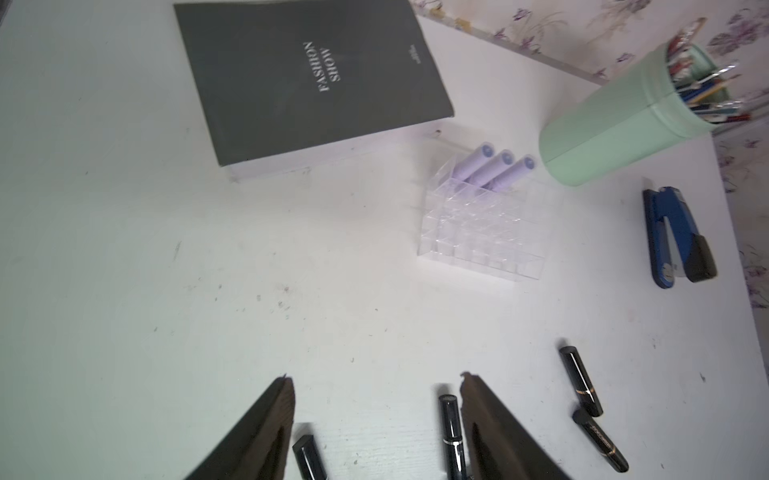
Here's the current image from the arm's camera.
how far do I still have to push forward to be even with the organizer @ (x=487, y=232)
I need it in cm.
26.1 cm
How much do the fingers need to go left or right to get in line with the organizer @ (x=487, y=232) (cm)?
right: 14.4 cm
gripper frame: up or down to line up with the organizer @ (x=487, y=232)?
down
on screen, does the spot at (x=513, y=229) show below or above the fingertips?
above
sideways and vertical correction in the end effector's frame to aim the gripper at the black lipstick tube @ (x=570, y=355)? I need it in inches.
right: 9.6 in and down: 7.7 in
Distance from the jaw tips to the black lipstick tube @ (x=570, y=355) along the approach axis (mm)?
180 mm
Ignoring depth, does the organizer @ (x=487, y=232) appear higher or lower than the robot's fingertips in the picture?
higher
